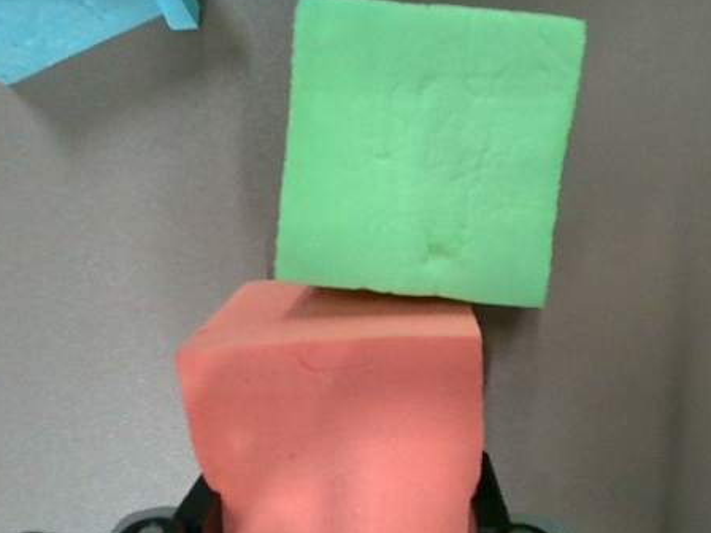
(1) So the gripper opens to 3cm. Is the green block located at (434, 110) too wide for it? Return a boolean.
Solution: true
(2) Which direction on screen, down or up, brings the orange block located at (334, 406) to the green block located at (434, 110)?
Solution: up
